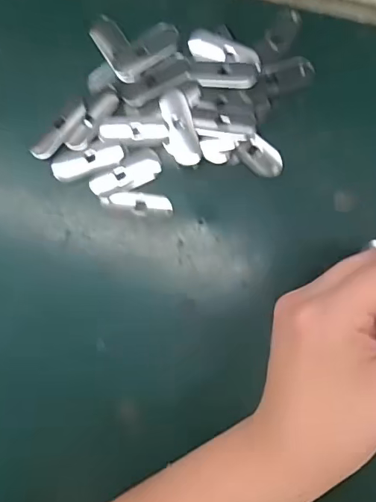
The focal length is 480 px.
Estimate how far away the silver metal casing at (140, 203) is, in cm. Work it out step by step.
Endpoints: (99, 198), (173, 209)
Physical size ~ 5.1 cm
Size in pixels = sqrt((173 - 99)**2 + (209 - 198)**2) = 75 px
Depth = focal length * physical size / size in pixels = 480 * 5.1 / 75 = 32.6 cm
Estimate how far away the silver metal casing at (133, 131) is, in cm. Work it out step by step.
Endpoints: (98, 131), (169, 132)
Physical size ~ 4.8 cm
Size in pixels = sqrt((169 - 98)**2 + (132 - 131)**2) = 71 px
Depth = focal length * physical size / size in pixels = 480 * 4.8 / 71 = 32.5 cm
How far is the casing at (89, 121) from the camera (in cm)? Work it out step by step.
Endpoints: (113, 92), (68, 148)
Physical size ~ 5.0 cm
Size in pixels = sqrt((113 - 68)**2 + (148 - 92)**2) = 72 px
Depth = focal length * physical size / size in pixels = 480 * 5.0 / 72 = 33.3 cm
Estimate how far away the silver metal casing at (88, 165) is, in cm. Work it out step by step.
Endpoints: (52, 172), (124, 150)
Physical size ~ 5.2 cm
Size in pixels = sqrt((124 - 52)**2 + (172 - 150)**2) = 75 px
Depth = focal length * physical size / size in pixels = 480 * 5.2 / 75 = 33.3 cm
